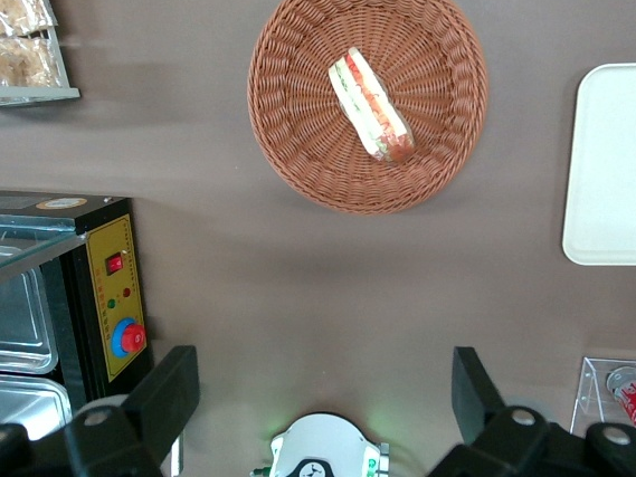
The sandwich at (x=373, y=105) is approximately 5.2 centimeters in width.
